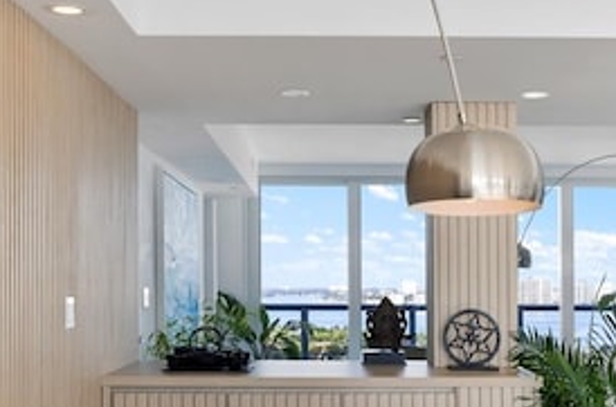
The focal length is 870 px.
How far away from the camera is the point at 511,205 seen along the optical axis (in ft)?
7.93

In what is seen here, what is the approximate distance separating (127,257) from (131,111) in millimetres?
738

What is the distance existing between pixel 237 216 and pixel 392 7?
5823 mm

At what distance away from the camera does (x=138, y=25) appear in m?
3.15

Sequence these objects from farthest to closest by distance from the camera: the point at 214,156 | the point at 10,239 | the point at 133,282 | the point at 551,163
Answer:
the point at 551,163, the point at 214,156, the point at 133,282, the point at 10,239

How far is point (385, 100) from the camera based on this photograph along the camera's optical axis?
4223 millimetres

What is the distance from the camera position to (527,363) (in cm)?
379

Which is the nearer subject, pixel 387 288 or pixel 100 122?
pixel 100 122

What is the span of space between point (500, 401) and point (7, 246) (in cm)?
223

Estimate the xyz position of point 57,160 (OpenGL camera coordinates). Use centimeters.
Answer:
(-92, 15, -328)

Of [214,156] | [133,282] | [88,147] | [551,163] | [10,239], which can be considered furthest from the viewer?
[551,163]

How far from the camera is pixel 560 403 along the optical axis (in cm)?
367

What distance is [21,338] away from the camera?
2888 mm

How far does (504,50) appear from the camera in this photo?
3.29 metres

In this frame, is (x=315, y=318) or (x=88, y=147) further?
(x=315, y=318)

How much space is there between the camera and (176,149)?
19.2 ft

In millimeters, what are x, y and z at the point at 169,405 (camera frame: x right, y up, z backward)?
(-626, -923, -3925)

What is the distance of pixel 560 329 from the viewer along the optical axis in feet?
28.8

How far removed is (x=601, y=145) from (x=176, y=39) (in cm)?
607

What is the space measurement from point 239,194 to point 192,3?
5.47 meters

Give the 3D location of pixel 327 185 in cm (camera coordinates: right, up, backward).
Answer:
(20, 17, -884)

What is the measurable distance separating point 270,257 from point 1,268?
6.15m
